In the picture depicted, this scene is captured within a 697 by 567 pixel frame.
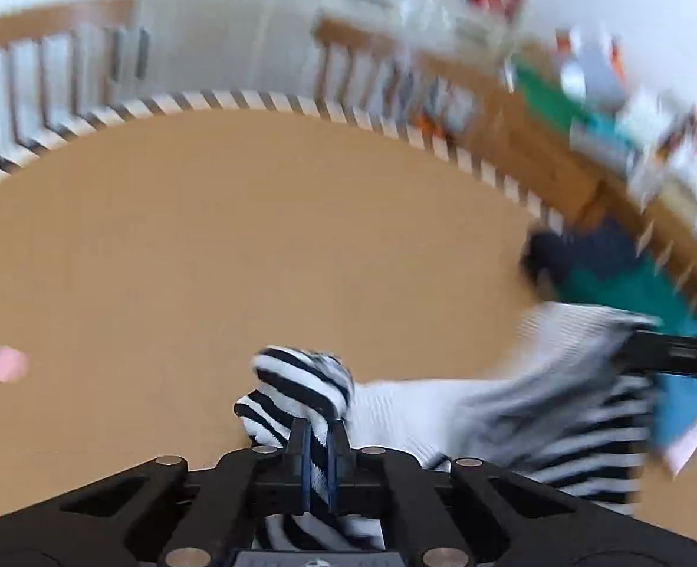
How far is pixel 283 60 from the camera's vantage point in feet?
3.845

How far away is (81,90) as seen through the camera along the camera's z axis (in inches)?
36.87

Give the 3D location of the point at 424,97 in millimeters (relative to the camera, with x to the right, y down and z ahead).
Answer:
(253, -611, 1342)

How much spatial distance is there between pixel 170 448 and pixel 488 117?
1.145 metres

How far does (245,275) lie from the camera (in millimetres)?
304

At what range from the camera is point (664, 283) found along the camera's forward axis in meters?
0.461

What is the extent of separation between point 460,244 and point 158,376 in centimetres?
32.2

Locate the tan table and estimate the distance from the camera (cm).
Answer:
(196,245), 31.0 cm

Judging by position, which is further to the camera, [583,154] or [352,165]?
[583,154]

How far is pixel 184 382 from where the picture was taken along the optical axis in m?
0.227

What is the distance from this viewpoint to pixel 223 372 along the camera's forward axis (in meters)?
0.241

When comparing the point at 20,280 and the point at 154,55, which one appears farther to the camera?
the point at 154,55

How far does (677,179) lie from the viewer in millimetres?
712

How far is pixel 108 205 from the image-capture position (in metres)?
0.311

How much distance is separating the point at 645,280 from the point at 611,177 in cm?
50.1

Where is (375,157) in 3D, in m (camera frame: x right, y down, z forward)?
(0.035, -0.156, 0.532)

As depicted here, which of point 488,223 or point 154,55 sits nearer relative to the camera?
point 488,223

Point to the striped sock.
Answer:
(408, 421)

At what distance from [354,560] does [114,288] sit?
25.3cm
